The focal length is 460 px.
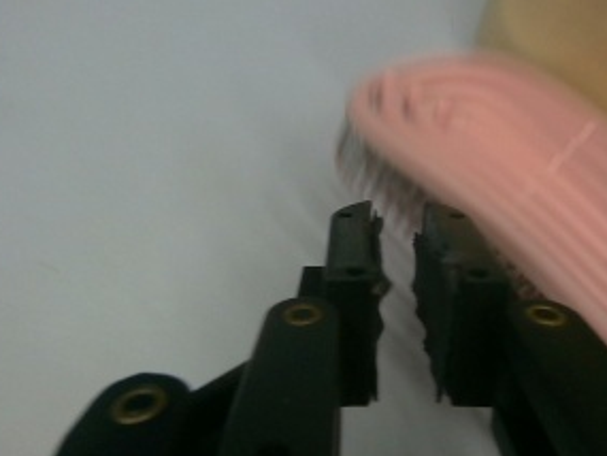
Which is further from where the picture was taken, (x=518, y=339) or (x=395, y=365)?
(x=395, y=365)

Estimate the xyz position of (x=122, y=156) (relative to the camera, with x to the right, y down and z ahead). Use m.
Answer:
(-0.062, -0.025, 0.167)

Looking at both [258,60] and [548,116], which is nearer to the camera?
[548,116]

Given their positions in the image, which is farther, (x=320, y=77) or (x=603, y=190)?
(x=320, y=77)

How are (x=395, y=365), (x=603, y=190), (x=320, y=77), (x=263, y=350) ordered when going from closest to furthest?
(x=263, y=350) → (x=603, y=190) → (x=395, y=365) → (x=320, y=77)

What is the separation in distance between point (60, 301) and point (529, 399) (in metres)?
0.13

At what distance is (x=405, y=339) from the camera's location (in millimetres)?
134

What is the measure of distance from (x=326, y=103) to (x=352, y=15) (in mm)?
55

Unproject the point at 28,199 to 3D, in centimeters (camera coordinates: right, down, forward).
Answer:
(-8.8, -0.9, 15.8)

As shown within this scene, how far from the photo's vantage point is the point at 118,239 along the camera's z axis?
0.497 ft

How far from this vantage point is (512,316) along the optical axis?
0.223 feet

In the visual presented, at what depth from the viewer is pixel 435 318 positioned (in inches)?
3.17

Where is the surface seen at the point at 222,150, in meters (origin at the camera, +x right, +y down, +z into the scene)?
(-0.028, -0.028, 0.169)

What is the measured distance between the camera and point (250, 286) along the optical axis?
14.4 cm

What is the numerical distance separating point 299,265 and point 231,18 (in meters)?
0.12

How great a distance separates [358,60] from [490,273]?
0.468 ft

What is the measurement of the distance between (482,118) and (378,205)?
0.04 metres

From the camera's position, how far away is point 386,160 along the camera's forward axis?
11.7 cm

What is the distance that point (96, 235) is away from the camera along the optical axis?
0.498 ft

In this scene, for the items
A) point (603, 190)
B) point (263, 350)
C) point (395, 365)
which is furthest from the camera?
point (395, 365)

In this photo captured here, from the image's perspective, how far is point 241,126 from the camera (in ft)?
0.57

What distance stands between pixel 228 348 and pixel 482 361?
80 mm

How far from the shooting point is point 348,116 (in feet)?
0.43
